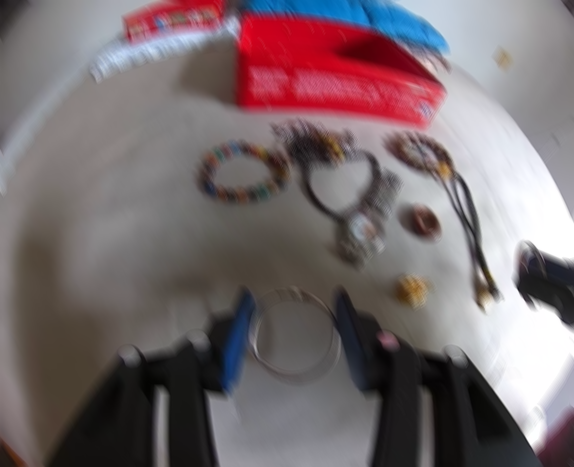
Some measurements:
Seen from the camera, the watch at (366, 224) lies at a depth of 17 centimeters.
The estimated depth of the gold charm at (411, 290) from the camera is 15 centimeters.
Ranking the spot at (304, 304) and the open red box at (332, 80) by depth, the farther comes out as the open red box at (332, 80).
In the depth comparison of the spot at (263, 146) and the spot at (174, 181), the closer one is the spot at (174, 181).
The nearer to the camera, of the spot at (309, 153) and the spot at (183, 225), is the spot at (183, 225).
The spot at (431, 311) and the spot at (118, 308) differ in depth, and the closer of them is the spot at (118, 308).
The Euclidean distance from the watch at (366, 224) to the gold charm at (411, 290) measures 6 centimeters.
